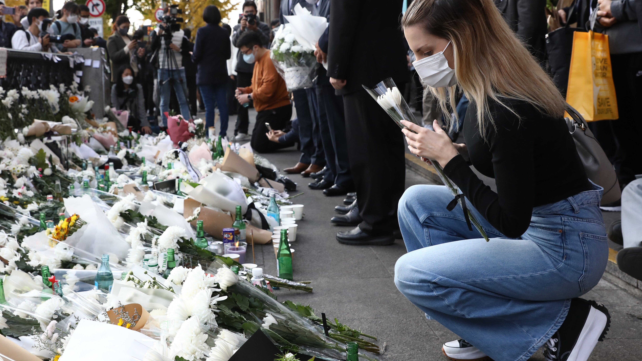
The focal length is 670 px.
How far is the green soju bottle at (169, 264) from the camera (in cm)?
330.5
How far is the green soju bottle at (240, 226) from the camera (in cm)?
482.0
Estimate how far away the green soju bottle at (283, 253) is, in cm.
407.0
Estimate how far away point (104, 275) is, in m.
3.21
